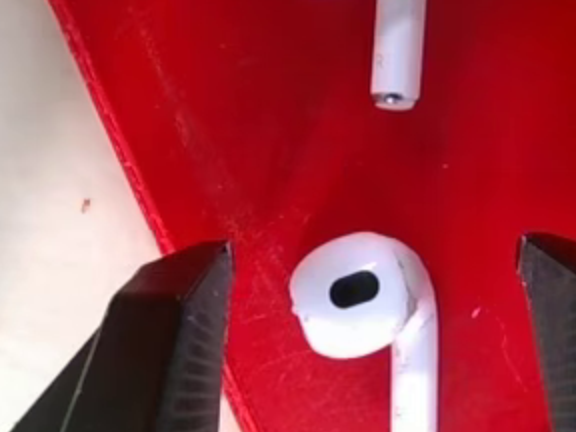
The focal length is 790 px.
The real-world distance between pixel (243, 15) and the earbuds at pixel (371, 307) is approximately 4.6 centimeters.
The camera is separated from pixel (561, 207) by 12.1 centimeters.
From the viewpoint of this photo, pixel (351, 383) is 12.5 centimeters away.
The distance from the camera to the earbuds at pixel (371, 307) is 10.7 centimeters.
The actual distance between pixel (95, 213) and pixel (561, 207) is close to 7.2 centimeters.
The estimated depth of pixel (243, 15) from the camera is 11.6 centimeters.
